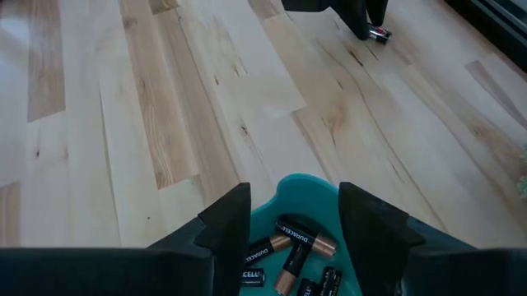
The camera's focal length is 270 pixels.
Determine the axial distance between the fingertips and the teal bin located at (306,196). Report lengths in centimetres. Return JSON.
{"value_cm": 7.0}
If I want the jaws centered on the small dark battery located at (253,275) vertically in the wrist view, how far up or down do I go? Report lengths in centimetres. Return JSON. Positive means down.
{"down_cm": 11.3}
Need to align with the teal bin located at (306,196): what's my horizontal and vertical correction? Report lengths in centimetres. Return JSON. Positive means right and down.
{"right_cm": 1.7, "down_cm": 4.2}
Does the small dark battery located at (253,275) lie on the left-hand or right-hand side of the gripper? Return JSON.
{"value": "left"}
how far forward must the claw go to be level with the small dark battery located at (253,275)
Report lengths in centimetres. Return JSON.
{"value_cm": 6.7}
